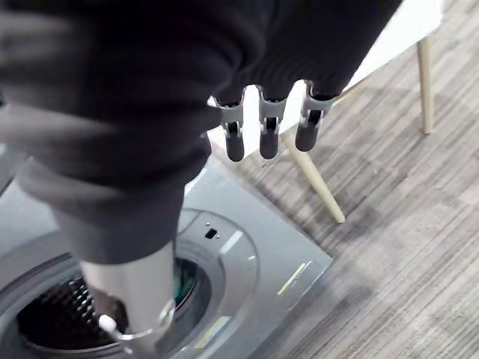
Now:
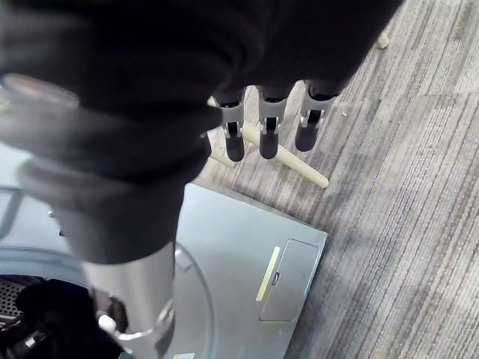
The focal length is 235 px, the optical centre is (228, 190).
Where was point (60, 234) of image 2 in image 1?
[206, 233]
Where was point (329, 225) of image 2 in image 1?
[334, 252]
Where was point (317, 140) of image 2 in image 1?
[346, 182]
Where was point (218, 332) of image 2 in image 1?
[249, 306]
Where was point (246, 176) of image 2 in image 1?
[271, 182]
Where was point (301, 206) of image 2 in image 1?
[315, 228]
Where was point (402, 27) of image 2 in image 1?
[447, 124]
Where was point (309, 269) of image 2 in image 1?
[312, 280]
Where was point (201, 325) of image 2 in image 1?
[243, 300]
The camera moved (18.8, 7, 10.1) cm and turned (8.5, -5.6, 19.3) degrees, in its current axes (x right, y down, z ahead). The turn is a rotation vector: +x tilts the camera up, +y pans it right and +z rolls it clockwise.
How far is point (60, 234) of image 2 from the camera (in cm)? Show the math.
Match in image 1: (206, 233)
Lens distortion: small
Corrected for the turn = (206, 233) rotated by (-8.5, 5.6, -19.3) degrees = (250, 271)
Shift in x = 250 - 60 = 190 px
Pixels from centre = 250 - 228 = 22 px
Depth = (focal length * move right - pixels from centre * move ahead) / shift = (235 * 18.8 - 22 * 10.1) / 190 = (4418 - 222.2) / 190 = 4195.8 / 190 = 22.1 cm
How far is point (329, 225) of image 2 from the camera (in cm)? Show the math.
Match in image 1: (334, 252)
Lens distortion: small
Corrected for the turn = (334, 252) rotated by (-8.5, 5.6, -19.3) degrees = (390, 248)
Shift in x = 390 - 329 = 61 px
Pixels from centre = 390 - 228 = 162 px
Depth = (focal length * move right - pixels from centre * move ahead) / shift = (235 * 18.8 - 162 * 10.1) / 61 = (4418 - 1636.2) / 61 = 2781.8 / 61 = 45.6 cm
